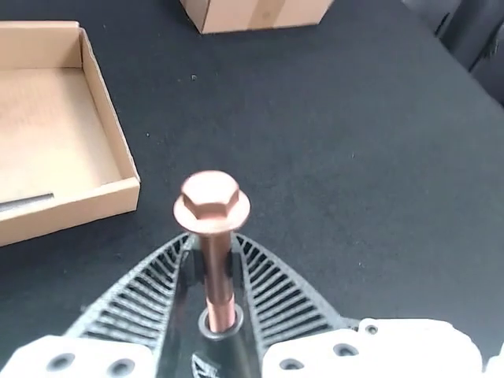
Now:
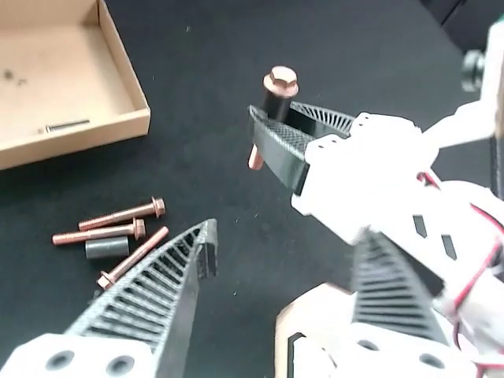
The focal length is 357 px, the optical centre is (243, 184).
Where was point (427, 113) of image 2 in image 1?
[495, 142]
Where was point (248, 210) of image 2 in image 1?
hidden
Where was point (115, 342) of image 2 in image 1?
on the gripper
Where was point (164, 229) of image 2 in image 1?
hidden
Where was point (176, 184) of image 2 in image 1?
hidden
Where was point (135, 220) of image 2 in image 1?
hidden
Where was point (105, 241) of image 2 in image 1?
hidden
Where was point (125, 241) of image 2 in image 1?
hidden
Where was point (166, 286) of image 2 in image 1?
on the gripper
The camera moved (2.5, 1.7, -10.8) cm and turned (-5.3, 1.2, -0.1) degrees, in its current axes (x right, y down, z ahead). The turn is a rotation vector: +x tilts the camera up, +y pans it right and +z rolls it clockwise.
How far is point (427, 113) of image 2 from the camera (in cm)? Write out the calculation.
In image 1: (495, 142)
Lens distortion: small
With the camera's turn undone = (495, 142) rotated by (5.3, -1.2, 0.1) degrees = (488, 109)
Parallax in x = 488 − 427 = 61 px
Pixels from centre = 488 − 243 = 245 px
Depth = (focal length × move right − pixels from centre × move ahead) ÷ parallax = (357 × 2.5 − 245 × (-10.8)) ÷ 61 = (892.5 − (-2646)) ÷ 61 = 3538.5 ÷ 61 = 58.0 cm
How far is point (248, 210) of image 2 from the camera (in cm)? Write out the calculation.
In image 1: hidden, so can't triangulate
Depth ≈ 40.5 cm
